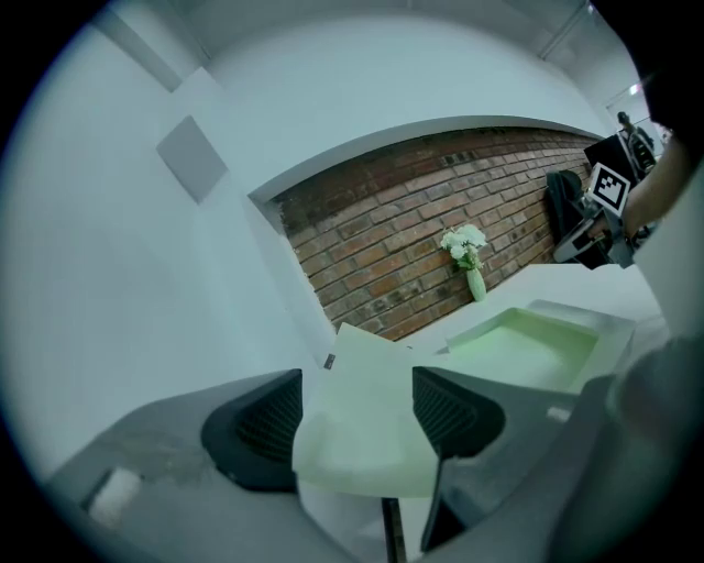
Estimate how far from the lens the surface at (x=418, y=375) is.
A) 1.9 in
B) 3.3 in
B)
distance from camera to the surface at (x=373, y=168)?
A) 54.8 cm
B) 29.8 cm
A)
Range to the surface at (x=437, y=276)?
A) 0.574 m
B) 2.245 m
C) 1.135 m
A)
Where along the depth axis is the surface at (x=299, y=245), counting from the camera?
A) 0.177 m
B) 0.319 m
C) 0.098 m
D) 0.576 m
D)
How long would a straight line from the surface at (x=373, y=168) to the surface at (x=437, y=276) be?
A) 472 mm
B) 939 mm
A)
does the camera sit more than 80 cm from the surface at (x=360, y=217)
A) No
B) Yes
A)
